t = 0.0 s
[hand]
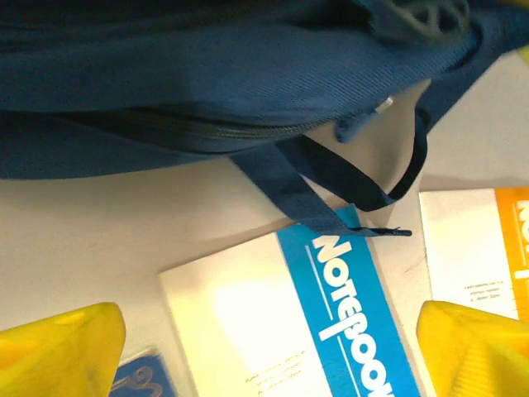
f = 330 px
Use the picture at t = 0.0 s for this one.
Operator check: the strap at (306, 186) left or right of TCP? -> Right.
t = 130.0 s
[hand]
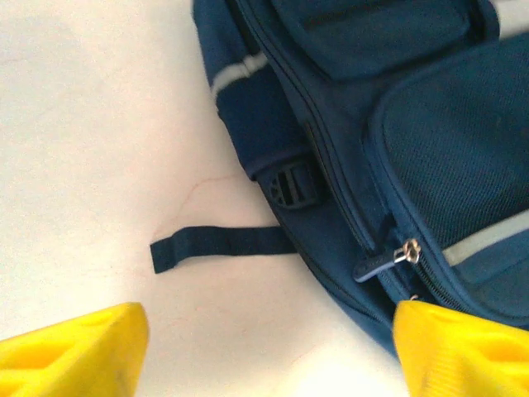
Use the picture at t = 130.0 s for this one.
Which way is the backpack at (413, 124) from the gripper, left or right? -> Right.
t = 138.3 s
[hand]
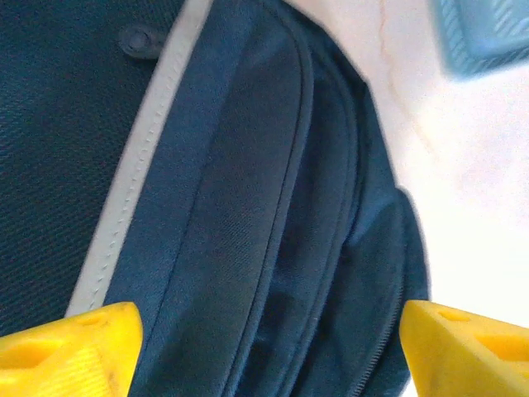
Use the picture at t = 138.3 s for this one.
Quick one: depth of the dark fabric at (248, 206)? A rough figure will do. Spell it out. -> One hundred twenty-three millimetres.
